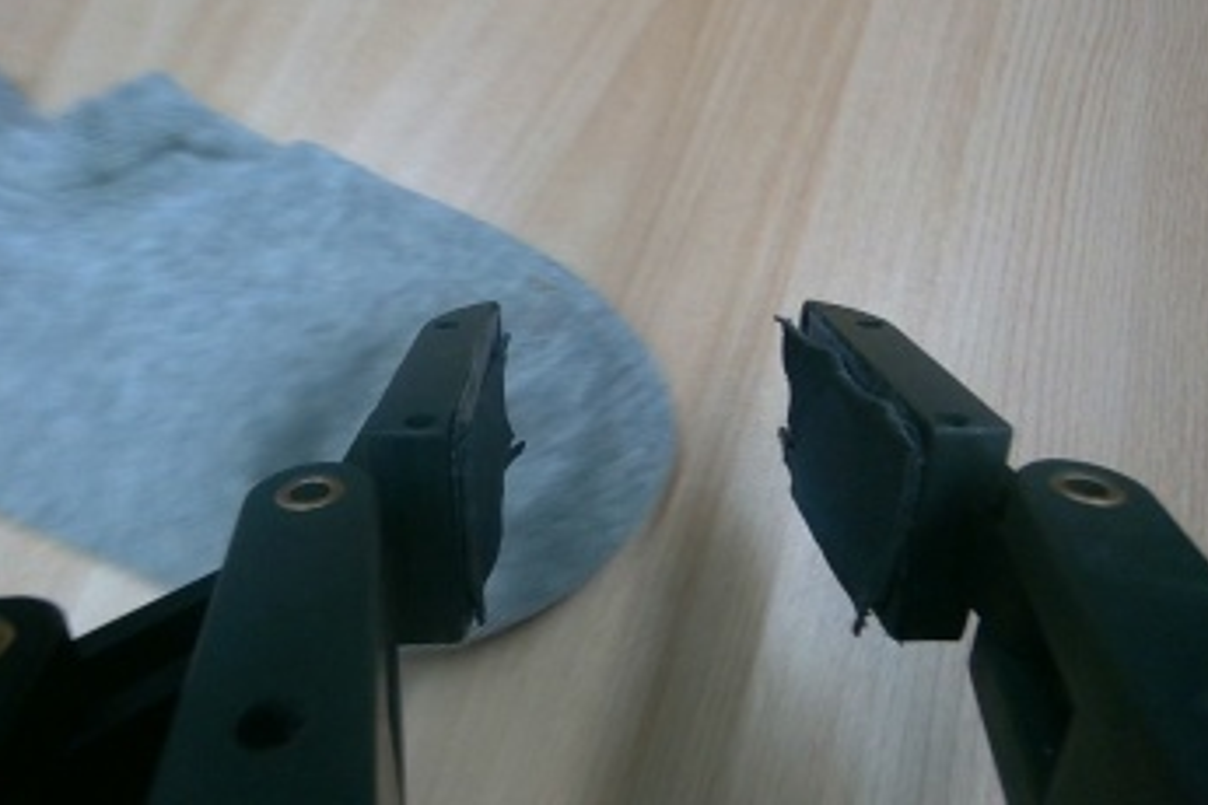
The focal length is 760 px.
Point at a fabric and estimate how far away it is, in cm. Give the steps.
Position in the image: (152, 285)
Edges: (129, 570), (317, 147)
Size in the image = √((317 − 129)² + (570 − 147)²) = 463 px
Real size ≈ 8.8 cm
Depth = focal length × real size ÷ size in the image = 760 × 8.8 ÷ 463 = 14.4 cm
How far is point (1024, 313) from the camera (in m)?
0.141
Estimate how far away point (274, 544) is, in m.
0.063
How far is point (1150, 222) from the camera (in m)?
0.149
